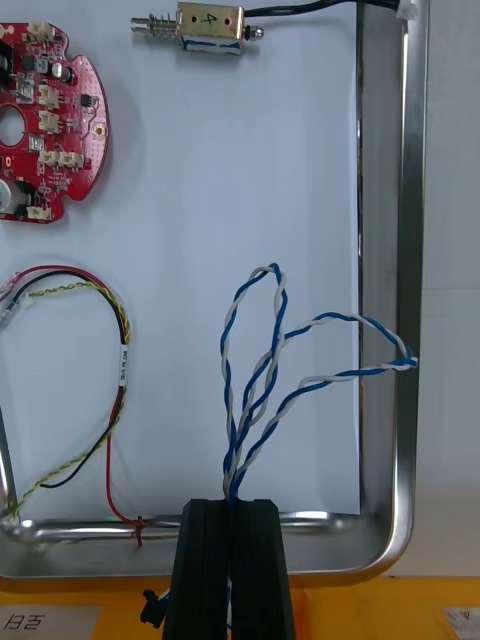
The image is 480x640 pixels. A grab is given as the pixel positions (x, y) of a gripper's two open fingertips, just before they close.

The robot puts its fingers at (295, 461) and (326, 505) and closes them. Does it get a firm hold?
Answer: No

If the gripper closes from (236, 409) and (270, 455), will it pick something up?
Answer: Yes

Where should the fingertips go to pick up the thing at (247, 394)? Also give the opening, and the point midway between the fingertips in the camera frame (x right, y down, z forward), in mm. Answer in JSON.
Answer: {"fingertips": [[181, 453], [284, 458]], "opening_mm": 39, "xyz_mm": [0, 52, 150]}

